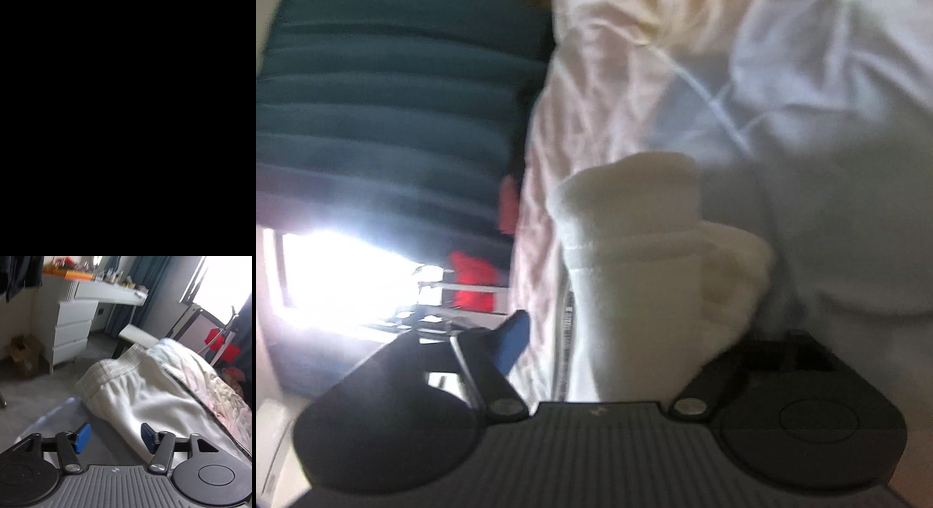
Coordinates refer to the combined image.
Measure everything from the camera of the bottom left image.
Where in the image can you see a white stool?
(138,335)

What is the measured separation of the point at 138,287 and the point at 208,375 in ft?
4.813

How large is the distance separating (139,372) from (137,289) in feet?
5.339

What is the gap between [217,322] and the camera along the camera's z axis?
1.414 meters

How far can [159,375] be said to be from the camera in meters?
0.349

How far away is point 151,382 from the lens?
332mm

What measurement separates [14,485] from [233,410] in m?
0.766

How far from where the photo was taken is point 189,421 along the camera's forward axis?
309mm

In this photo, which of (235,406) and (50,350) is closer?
(235,406)

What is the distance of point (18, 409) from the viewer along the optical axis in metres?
0.796

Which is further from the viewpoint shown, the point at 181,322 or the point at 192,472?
the point at 181,322

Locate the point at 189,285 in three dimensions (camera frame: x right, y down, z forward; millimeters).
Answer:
(870, -1296, 1490)

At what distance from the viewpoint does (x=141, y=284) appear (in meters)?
1.669

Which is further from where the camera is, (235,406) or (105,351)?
(105,351)

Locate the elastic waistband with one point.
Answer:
(114, 370)

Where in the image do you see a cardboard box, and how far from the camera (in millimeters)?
[23,349], 946 millimeters

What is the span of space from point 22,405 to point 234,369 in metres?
1.998

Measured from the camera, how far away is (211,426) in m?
0.359

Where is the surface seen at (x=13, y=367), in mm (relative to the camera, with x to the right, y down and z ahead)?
(-996, -154, 1016)

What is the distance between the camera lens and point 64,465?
0.057 m
